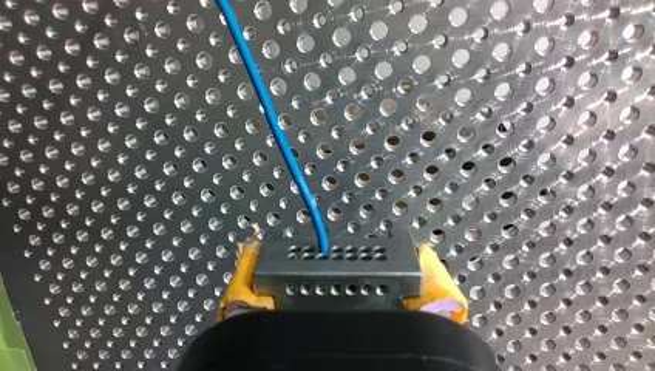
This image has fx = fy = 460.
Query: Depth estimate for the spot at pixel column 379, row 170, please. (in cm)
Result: 27.1cm
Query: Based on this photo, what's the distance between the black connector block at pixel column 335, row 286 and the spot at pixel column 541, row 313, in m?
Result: 0.219m
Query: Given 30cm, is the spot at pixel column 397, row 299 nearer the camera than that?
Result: yep
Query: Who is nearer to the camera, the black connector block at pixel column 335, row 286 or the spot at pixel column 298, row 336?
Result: the spot at pixel column 298, row 336
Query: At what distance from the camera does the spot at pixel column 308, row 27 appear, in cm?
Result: 24.9cm
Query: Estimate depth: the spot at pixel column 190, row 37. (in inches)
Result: 10.3in
